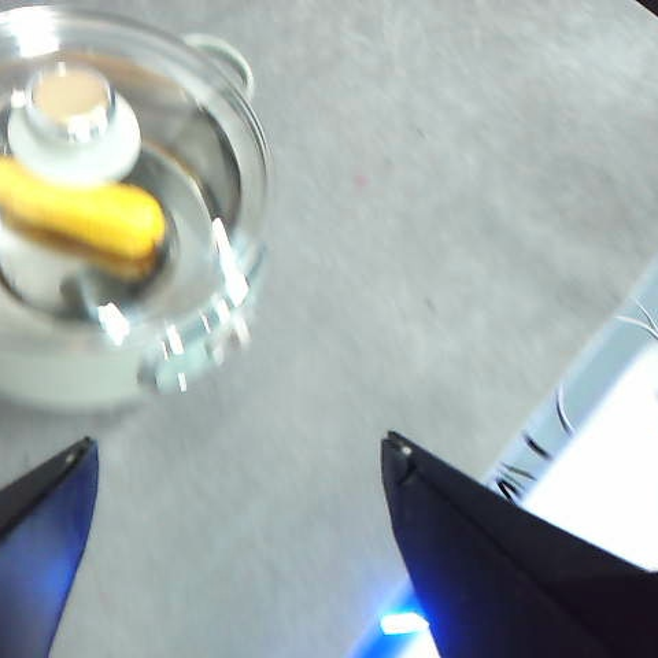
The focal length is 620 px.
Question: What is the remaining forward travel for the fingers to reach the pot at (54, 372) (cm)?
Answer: 21.9

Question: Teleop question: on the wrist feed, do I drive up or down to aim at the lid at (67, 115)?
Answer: up

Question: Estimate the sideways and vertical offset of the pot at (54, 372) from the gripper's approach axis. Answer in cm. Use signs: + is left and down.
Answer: (+10.9, +7.9)

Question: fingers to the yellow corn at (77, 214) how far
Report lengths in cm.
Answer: 32.9

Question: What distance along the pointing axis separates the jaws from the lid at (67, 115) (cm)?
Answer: 22.3

